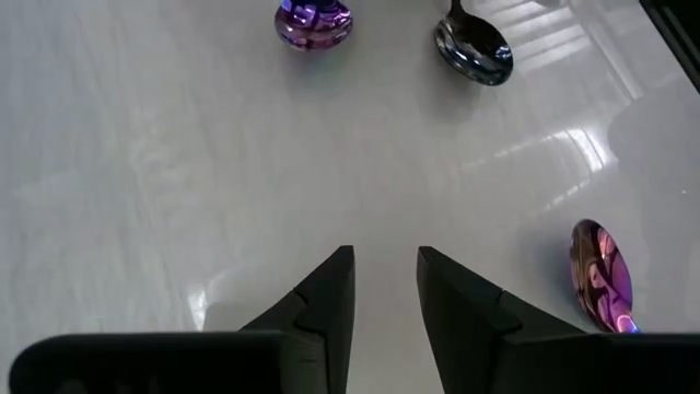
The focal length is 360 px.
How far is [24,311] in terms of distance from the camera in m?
0.156

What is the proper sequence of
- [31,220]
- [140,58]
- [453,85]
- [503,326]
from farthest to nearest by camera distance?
[453,85] > [140,58] > [31,220] > [503,326]

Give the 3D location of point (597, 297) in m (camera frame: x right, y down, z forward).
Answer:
(0.127, 0.050, 0.183)

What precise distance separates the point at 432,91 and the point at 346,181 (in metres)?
0.083

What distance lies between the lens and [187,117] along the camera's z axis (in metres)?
0.192

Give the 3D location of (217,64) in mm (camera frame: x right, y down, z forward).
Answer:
(-79, -79, 204)

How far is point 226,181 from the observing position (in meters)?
0.187

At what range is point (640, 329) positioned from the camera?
20.4 cm

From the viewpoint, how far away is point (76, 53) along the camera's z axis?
0.627ft

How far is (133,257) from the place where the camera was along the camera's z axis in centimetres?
17.0

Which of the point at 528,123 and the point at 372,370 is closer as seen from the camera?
the point at 372,370

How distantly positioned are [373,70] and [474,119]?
0.232 ft

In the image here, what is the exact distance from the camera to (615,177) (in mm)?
231

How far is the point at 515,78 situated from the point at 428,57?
62 mm

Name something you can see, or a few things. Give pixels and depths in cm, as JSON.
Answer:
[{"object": "purple spoon bowl", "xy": [314, 22], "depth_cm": 18.2}, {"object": "iridescent bowl", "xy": [602, 273], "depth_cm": 18.3}, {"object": "dark bowl", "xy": [471, 49], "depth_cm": 20.4}]

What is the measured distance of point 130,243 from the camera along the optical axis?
6.73 inches

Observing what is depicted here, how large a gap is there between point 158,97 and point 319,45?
9.3 centimetres

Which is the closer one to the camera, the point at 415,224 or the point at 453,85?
the point at 415,224
